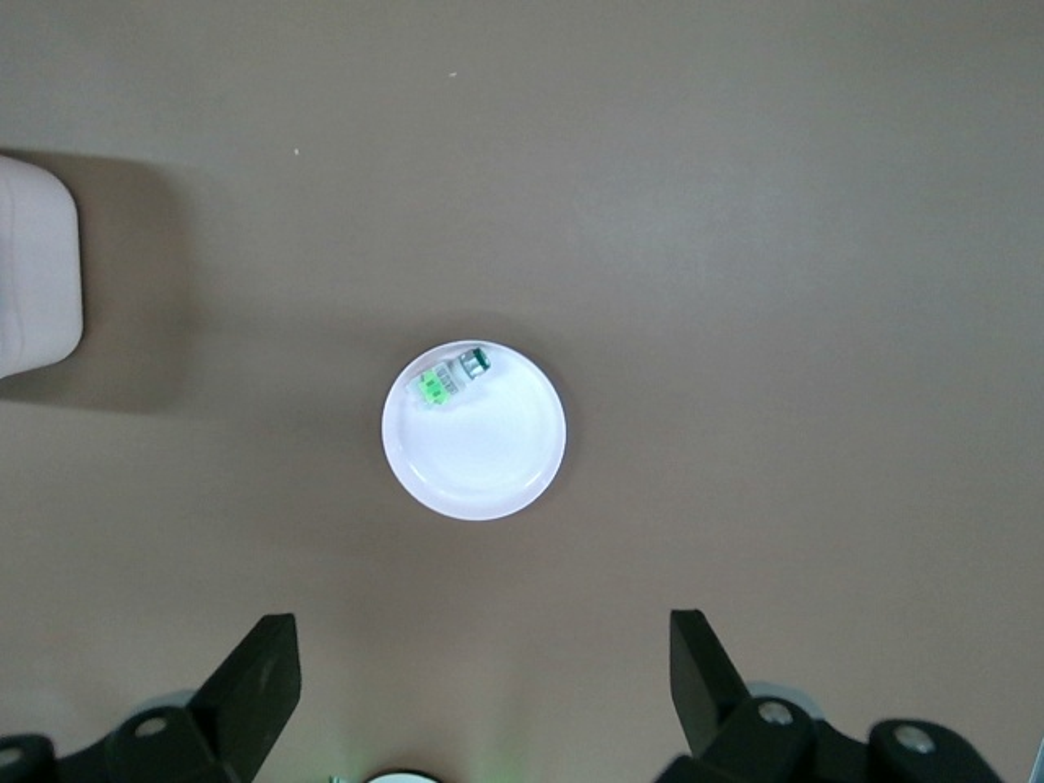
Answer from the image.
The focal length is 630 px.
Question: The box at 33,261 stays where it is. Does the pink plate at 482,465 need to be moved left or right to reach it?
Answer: left

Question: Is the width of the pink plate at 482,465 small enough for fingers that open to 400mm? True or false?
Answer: true

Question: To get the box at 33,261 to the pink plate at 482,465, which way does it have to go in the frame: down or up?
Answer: down

